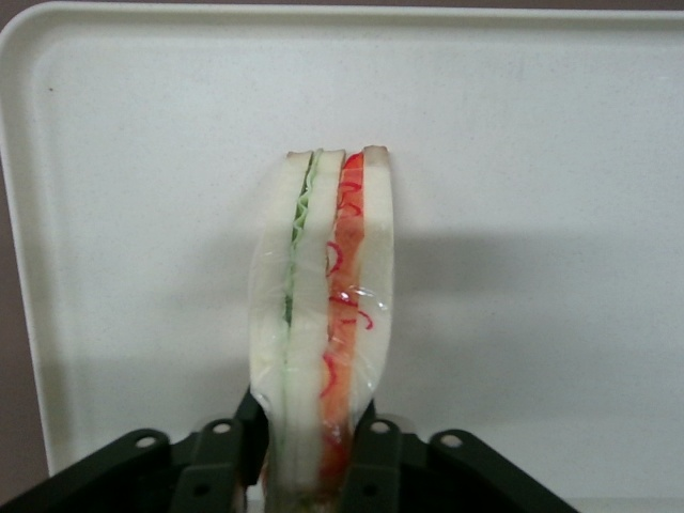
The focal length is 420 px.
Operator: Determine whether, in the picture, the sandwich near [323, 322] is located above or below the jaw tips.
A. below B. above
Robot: B. above
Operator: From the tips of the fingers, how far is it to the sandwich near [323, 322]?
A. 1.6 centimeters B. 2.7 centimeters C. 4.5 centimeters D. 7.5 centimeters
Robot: C. 4.5 centimeters
